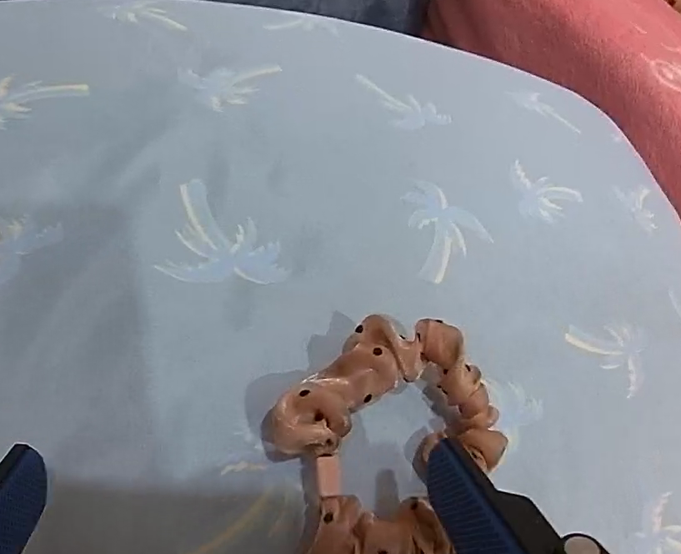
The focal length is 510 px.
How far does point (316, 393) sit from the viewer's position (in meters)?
0.130

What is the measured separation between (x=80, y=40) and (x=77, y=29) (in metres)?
0.013

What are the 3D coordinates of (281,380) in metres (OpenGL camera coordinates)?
(-0.017, -0.030, -0.146)

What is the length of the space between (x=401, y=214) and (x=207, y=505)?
130mm

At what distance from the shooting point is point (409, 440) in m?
0.147

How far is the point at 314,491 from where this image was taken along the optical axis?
0.429 ft

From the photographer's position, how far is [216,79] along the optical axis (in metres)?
0.219

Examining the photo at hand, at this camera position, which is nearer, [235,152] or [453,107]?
[235,152]

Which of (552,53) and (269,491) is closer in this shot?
(269,491)

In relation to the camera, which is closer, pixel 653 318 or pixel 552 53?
pixel 653 318

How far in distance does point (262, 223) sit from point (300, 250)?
1.7cm

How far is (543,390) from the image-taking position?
0.176 m

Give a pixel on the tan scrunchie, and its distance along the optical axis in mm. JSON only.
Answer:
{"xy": [381, 466], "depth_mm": 140}

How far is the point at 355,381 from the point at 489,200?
12.6cm

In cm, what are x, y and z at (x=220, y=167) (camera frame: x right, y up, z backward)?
(-4.4, 4.2, -18.7)

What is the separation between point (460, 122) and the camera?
0.258m

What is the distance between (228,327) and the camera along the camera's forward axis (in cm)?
15.0

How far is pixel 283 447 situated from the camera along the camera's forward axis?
125 mm
